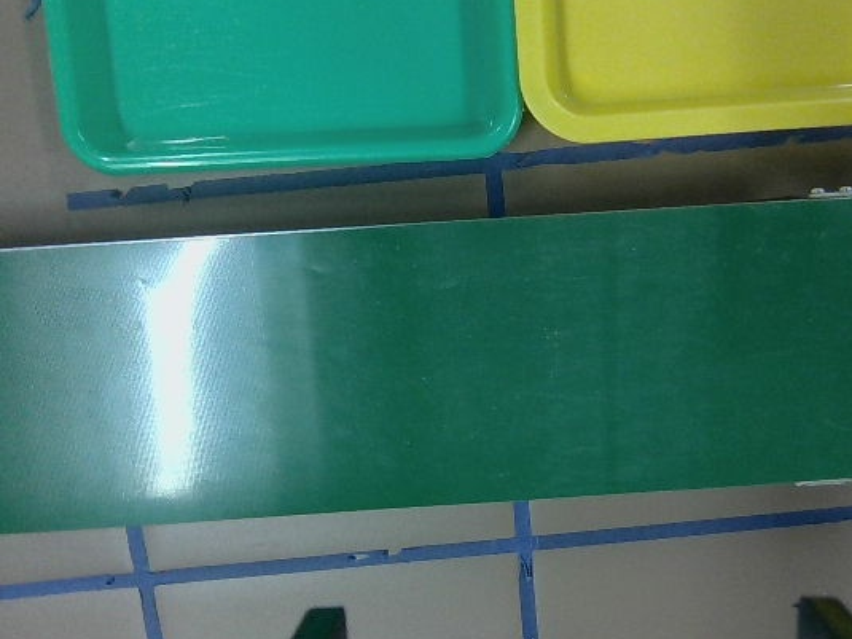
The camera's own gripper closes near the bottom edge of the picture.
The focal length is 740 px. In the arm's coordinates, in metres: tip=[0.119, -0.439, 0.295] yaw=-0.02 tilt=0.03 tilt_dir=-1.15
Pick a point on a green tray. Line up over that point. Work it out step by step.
Green tray: at (188, 69)
Where the gripper would land: (532, 413)
Offset right in the image ≈ -0.191 m
Offset up in the image ≈ 0.191 m
Image right, in the arm's axes = (cos(yaw), sin(yaw)) = (cos(-0.02), sin(-0.02)) = (1.000, -0.020)
Image up, in the arm's axes = (-sin(yaw), cos(yaw)) = (0.020, 1.000)
Move = offset right × image right + offset up × image up = -0.191 × (1.000, -0.020) + 0.191 × (0.020, 1.000) = (-0.187, 0.195) m
Target = tip + move = (0.119, -0.439) + (-0.187, 0.195) = (-0.068, -0.244) m
Distance to move = √((-0.187)² + 0.195²) = 0.270 m
Already lined up (within 0.02 m)? 0.270 ≥ 0.02, so no
